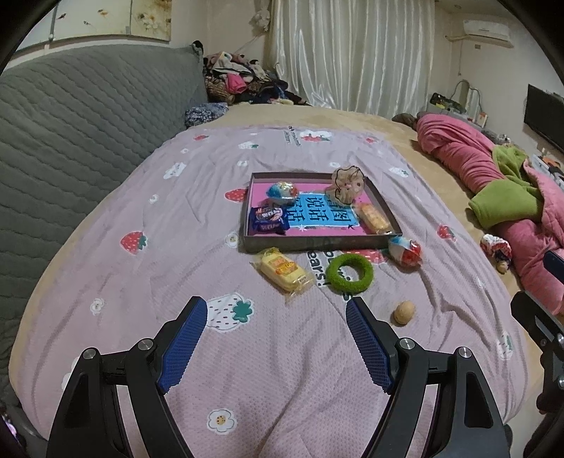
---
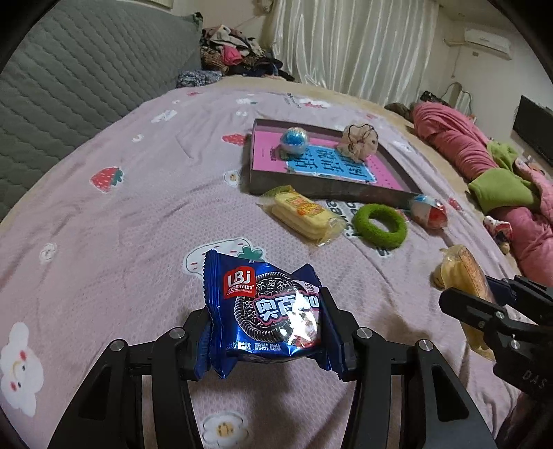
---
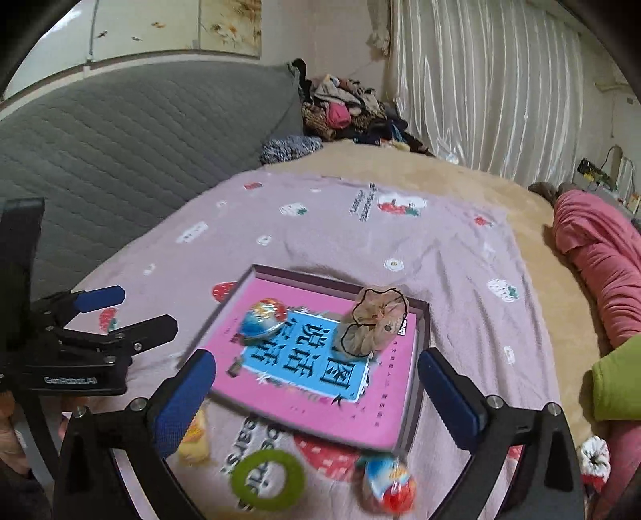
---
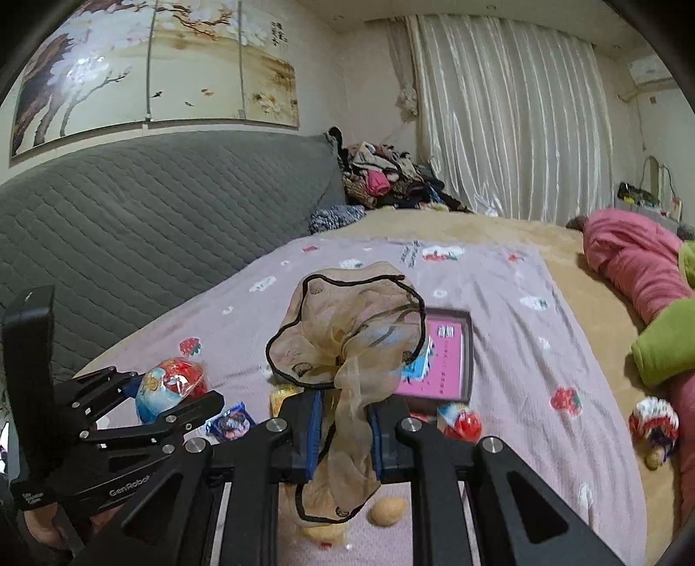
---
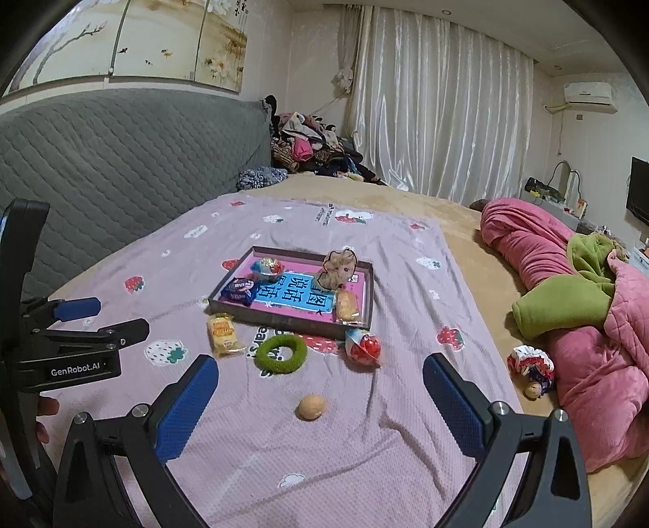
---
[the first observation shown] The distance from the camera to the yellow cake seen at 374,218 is 40.9 cm.
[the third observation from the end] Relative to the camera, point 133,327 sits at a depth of 11.9 cm.
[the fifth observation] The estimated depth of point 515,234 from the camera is 69.1 cm.
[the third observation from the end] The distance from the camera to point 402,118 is 183.0 cm.
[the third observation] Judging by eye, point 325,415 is 26.1 cm from the camera.
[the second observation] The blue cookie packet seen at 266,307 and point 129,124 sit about 57.5 cm from each other.
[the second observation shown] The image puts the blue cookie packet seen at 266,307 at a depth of 9.8 cm.
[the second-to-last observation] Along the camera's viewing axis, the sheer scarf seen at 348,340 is 9.6 cm out.
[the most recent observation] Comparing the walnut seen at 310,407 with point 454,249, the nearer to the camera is the walnut seen at 310,407.
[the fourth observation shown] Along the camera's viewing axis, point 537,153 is 176.7 cm out.
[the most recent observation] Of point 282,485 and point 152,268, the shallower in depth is point 282,485.
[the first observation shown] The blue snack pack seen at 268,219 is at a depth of 40.5 cm.
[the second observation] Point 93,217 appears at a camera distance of 19.8 cm.
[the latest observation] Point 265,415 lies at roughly 28.1 cm from the camera.
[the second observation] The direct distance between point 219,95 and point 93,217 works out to 65.8 cm.
